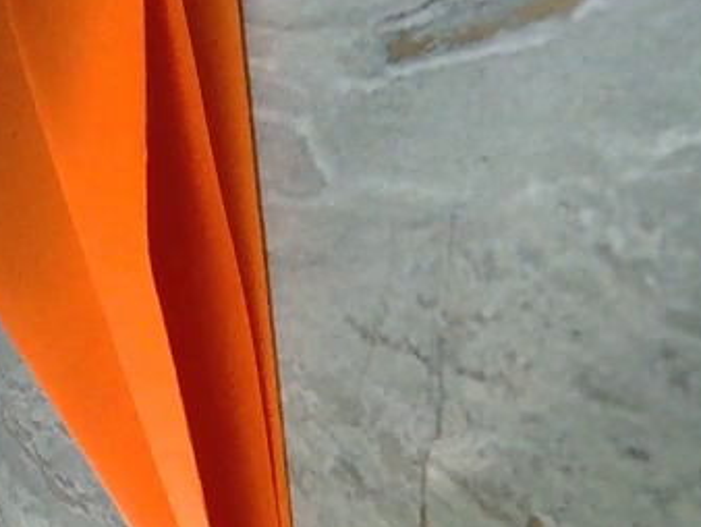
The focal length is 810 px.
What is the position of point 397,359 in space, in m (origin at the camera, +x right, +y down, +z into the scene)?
(0.004, 0.009, 0.076)

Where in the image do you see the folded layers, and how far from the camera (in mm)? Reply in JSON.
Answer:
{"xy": [133, 210], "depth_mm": 98}

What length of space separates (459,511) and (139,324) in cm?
4.8

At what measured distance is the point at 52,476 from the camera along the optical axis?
121 millimetres

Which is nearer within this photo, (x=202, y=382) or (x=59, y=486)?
(x=202, y=382)

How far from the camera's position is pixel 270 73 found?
0.273 feet

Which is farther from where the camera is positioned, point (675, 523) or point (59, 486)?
point (59, 486)

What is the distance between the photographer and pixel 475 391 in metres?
0.07

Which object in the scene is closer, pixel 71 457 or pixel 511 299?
pixel 511 299

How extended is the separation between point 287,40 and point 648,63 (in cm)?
3.5

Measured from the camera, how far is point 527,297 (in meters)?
0.07

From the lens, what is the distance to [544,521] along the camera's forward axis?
0.224 feet

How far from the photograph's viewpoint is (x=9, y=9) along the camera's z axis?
0.11 metres

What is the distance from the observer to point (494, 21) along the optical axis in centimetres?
6.8

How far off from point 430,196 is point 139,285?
43mm

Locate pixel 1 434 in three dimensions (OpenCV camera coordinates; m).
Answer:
(-0.060, 0.029, 0.131)

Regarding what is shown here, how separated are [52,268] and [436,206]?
0.07 metres

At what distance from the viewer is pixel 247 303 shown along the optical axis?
8.7cm
